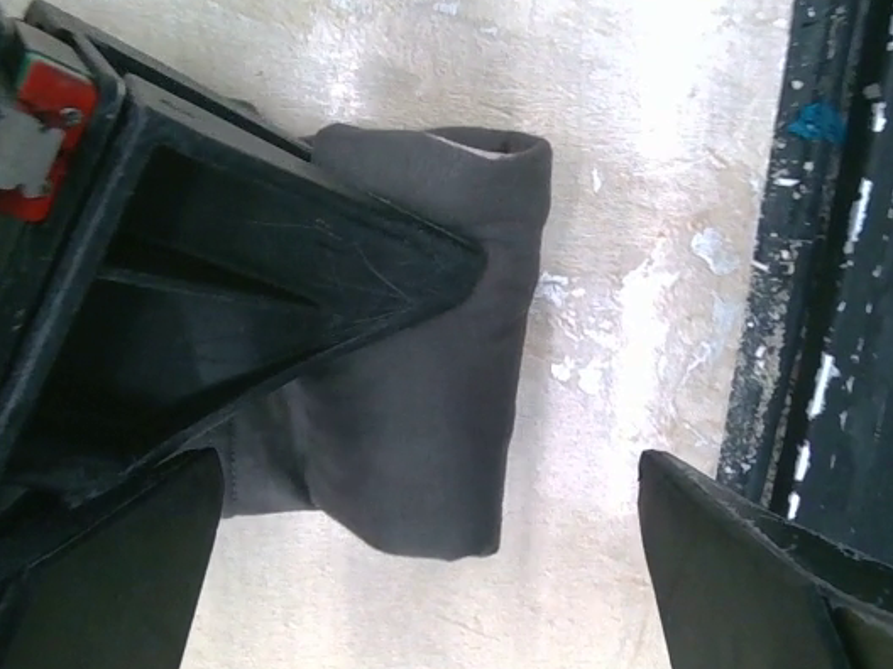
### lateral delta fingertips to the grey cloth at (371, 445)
1.3 cm to the left.

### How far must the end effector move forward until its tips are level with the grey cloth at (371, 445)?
Looks like 1.2 cm.

